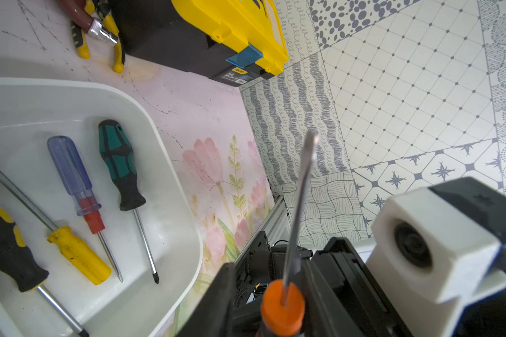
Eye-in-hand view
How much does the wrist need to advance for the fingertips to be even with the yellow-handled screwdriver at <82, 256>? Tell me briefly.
Roughly 7.1 cm ahead of the tips.
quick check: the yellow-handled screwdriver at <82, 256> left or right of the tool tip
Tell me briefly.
For the yellow-handled screwdriver at <82, 256>, it's left.
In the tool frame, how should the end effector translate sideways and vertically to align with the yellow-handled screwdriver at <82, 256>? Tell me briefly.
Shift 19.0 cm to the left and 7.8 cm down.
